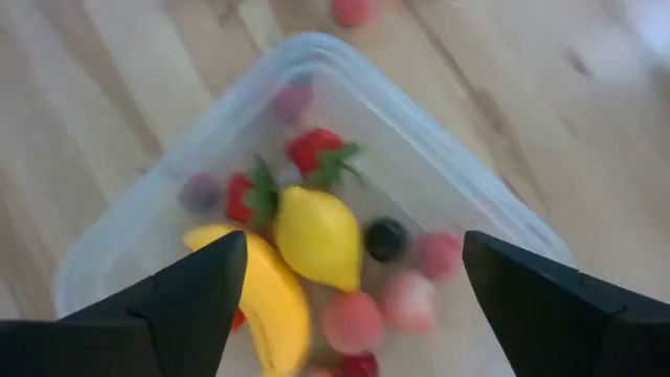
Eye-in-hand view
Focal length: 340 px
Tell me which of pixel (162, 237) and the bright yellow lemon at (318, 238) is more distant from the lens.
A: the bright yellow lemon at (318, 238) B: pixel (162, 237)
-> B
At what distance from the camera does the yellow-orange banana at (260, 296) appear?
A: 35.4 centimeters B: 7.9 centimeters C: 16.8 centimeters
-> C
how far is pixel (513, 280) from the tupperware at (136, 239) in real life
A: 29.0 centimeters B: 20.6 centimeters C: 57.5 centimeters D: 40.8 centimeters
-> B
